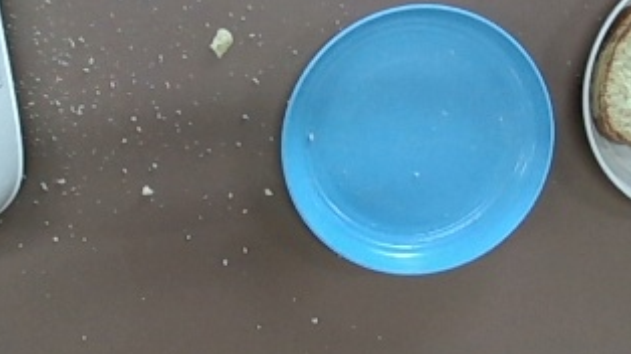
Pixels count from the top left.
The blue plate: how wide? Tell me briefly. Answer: In reality, the blue plate is 197 millimeters wide.
